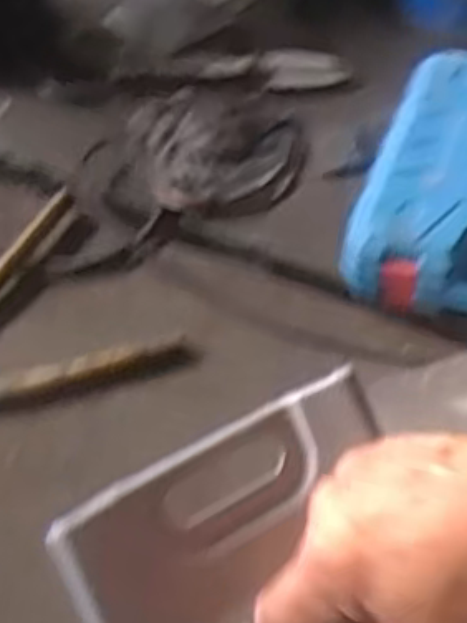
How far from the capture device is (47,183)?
896 millimetres

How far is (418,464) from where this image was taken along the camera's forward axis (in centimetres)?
32.4

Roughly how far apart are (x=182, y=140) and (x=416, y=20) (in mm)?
273

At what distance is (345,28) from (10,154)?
13.68 inches

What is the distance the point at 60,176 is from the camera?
90.8 cm

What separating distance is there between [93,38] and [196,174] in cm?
20.9

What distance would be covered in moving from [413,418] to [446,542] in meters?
0.265

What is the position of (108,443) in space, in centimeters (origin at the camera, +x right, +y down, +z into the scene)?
(-9.2, 9.8, 70.1)

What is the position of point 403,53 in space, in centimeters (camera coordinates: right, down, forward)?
(16.6, -24.7, 92.3)

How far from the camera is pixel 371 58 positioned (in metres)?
0.926

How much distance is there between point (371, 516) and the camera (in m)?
0.310

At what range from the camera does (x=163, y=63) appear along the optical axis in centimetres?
93.2

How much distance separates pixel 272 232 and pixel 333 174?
0.083 meters

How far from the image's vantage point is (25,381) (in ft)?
2.497

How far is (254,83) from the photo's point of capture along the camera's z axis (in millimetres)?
923

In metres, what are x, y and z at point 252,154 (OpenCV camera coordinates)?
(0.019, -0.138, 0.856)

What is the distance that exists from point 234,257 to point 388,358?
167 millimetres

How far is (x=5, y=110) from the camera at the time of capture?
37.81 inches
